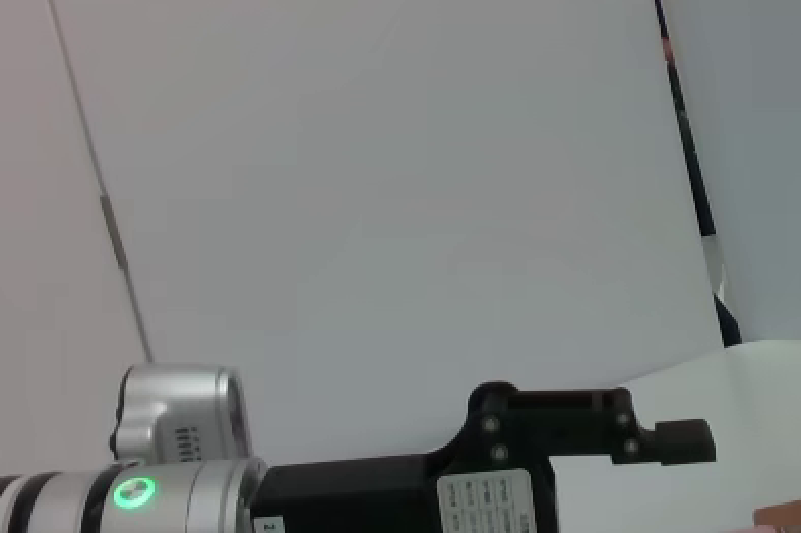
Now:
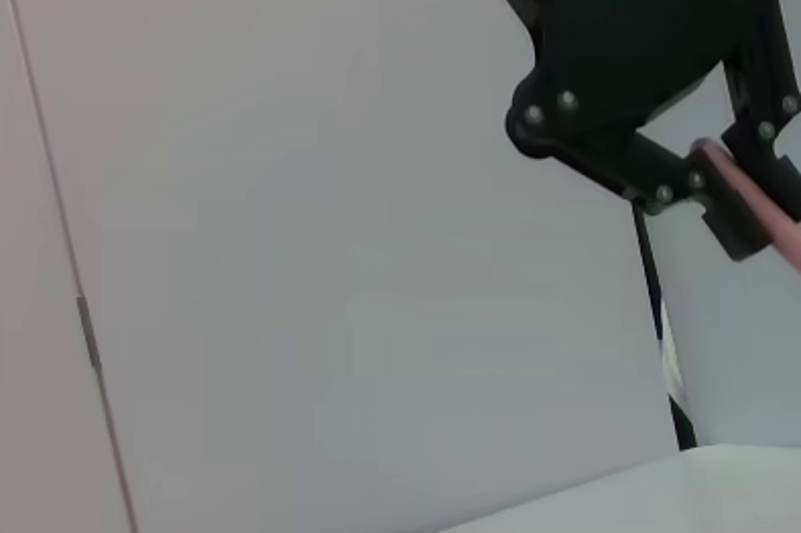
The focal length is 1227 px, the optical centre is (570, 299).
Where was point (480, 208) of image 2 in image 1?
[515, 98]
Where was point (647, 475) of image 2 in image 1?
[694, 370]
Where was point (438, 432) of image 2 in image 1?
[477, 331]
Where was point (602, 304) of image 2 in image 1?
[644, 196]
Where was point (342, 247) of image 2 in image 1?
[373, 141]
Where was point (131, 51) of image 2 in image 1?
out of view
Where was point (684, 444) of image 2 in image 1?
[728, 340]
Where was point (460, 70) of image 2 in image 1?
out of view
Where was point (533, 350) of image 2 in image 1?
[573, 246]
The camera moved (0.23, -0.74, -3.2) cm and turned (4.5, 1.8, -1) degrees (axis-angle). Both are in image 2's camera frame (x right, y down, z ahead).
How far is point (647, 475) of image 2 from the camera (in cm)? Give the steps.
In image 1: (694, 370)
Lens distortion: small
With the camera's turn undone = (694, 370) rotated by (-4.5, -1.8, 1) degrees = (654, 469)
Parallax in x = 654 − 647 = 7 px, too small to triangulate
Depth by eye ≈ 93.3 cm
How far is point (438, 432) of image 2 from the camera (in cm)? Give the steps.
In image 1: (477, 331)
Lens distortion: small
With the camera's turn undone = (477, 331) rotated by (-4.5, -1.8, 1) degrees = (436, 426)
Parallax in y = 426 − 432 = -6 px, too small to triangulate
Depth by eye ≈ 89.5 cm
